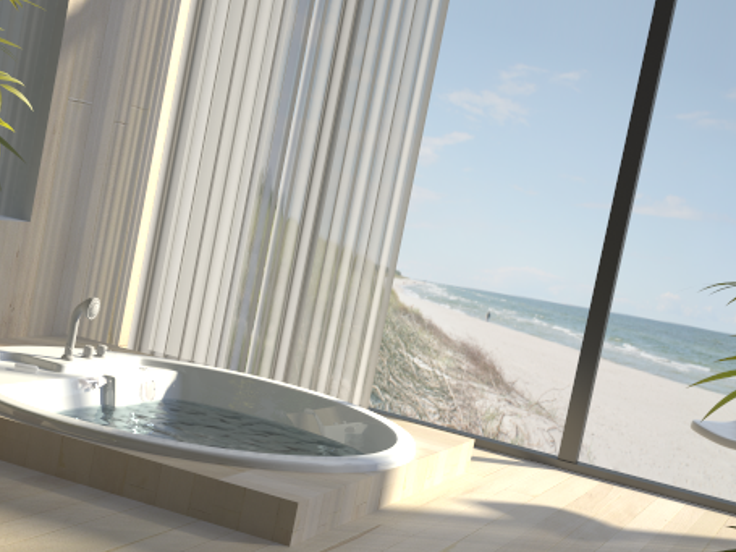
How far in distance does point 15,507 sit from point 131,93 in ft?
8.95

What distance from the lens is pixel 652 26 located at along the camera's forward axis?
226 inches

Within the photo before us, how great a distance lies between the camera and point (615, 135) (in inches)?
621

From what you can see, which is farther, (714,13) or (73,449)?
(714,13)

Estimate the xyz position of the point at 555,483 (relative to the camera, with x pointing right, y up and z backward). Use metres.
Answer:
(0.73, -0.81, -5.54)

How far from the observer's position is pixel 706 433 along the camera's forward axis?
5.05 metres

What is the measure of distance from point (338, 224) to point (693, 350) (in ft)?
33.9

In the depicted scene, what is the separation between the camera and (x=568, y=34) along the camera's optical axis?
15752 mm

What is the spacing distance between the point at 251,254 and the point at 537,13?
1019cm

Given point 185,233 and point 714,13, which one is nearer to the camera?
point 185,233

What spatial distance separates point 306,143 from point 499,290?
9.98 m

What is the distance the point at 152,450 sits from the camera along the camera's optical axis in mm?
4151

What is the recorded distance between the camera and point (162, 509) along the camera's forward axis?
4047 millimetres

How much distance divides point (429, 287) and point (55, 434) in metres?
11.9

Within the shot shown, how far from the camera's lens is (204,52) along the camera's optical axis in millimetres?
6373

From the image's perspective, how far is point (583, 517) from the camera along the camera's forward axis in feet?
16.5

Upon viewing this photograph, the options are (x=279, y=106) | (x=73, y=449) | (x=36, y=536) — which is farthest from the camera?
(x=279, y=106)

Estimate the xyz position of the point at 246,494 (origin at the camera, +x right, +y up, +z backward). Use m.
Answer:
(-0.33, -0.60, -3.96)

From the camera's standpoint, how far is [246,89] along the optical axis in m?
6.24

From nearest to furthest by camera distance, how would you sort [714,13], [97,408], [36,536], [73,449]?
[36,536] < [73,449] < [97,408] < [714,13]

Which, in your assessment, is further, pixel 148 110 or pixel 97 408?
pixel 148 110

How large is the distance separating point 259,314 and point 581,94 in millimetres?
10199

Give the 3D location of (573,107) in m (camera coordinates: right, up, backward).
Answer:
(2.27, 1.86, -15.81)
